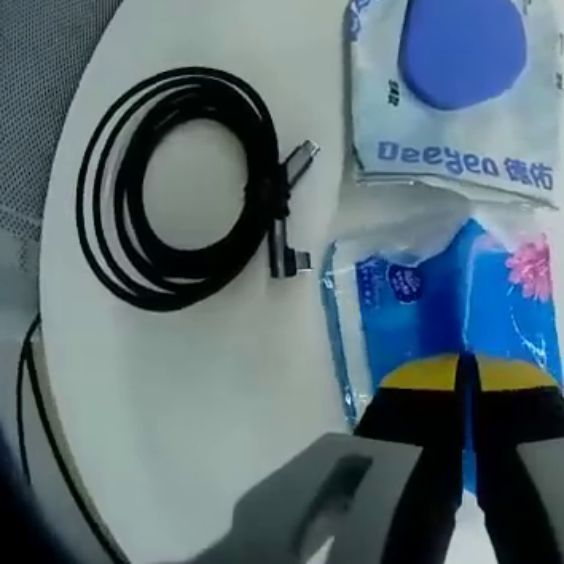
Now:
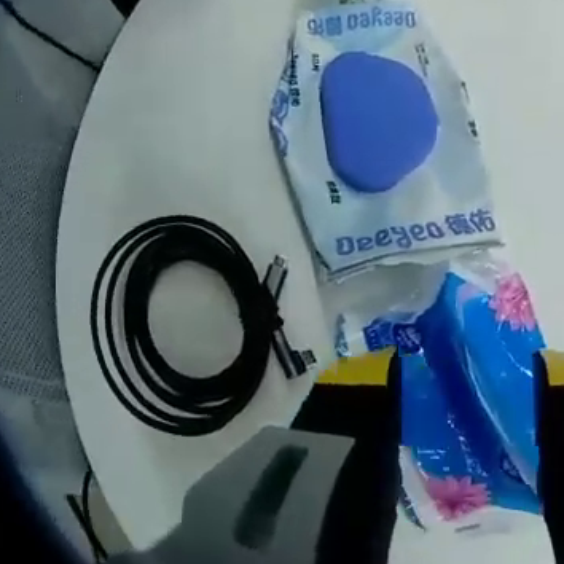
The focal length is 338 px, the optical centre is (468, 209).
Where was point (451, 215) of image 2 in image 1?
[512, 159]
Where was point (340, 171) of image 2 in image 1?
[406, 74]
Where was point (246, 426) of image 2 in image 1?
[210, 314]
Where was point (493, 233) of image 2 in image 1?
[549, 193]
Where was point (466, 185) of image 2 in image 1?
[535, 134]
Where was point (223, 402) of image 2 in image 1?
[195, 281]
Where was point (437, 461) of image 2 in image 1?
hidden
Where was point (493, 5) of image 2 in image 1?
out of view
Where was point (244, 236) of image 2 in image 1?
[280, 111]
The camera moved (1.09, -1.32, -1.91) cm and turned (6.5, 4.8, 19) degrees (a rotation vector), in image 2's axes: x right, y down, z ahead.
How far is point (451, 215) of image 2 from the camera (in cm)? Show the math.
Same point in image 1: (512, 159)
Lens distortion: small
Without the rotation = (512, 159) rotated by (-6.5, -4.8, -19) degrees = (472, 190)
Shift in y = 190 - 215 = -25 px
Pixels from centre = 190 - 209 = -19 px
Depth = (focal length · move down - pixels from centre · move ahead) / shift = (338 · (-1.32) - (-19) · (-1.91)) / (-25) = (-446.16 - 36.29) / (-25) = -482.45 / (-25) = 19.3 cm
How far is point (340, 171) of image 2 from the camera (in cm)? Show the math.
Same point in image 1: (406, 74)
Lens distortion: too large to triangulate
Estimated depth ≈ 18.6 cm
